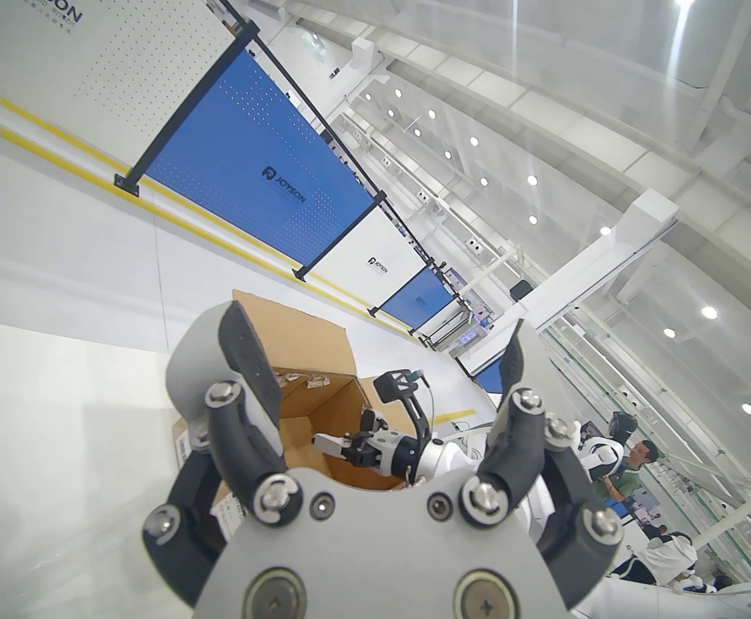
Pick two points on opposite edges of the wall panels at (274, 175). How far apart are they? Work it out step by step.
Physical span ≈ 141.0 cm
Endpoints: (193, 111), (344, 231)
Span in the image = √((344 - 193)² + (231 - 111)²) = 193 px
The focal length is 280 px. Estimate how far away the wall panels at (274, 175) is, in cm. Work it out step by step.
Distance = focal length × physical span / span in the image = 280 × 141.0 / 193 = 204.6 cm
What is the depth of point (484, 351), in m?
6.800
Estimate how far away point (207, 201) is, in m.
1.915
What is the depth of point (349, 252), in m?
2.961
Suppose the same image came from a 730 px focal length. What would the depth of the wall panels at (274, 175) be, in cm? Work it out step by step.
Distance = focal length × physical span / span in the image = 730 × 141.0 / 193 = 533.3 cm
